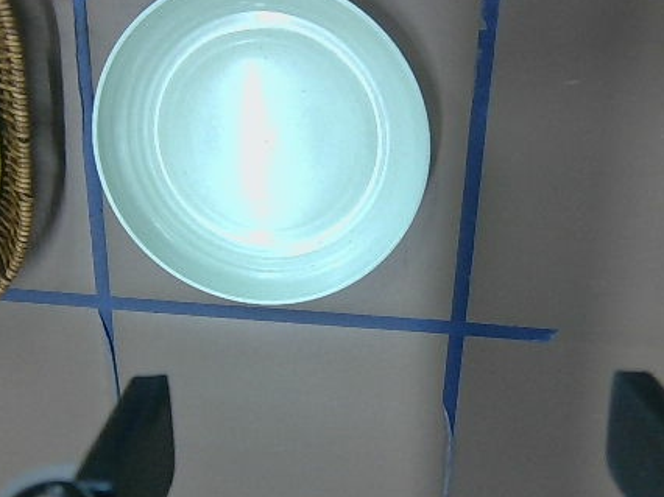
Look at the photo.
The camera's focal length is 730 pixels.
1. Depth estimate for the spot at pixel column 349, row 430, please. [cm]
It's roughly 51.8 centimeters from the lens.
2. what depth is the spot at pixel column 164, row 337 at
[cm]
Close to 50.3 centimeters.
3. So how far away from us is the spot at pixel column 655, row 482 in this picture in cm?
The depth is 12.5 centimeters.
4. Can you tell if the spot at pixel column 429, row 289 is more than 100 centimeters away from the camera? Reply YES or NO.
NO
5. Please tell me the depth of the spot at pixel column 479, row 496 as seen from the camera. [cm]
I'd say 52.9 centimeters.
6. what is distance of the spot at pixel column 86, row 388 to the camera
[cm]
Estimated at 52.6 centimeters.
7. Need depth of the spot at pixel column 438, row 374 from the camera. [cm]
I'd estimate 49.4 centimeters.
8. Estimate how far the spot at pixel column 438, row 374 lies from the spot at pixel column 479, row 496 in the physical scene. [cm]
They're about 10.4 centimeters apart.
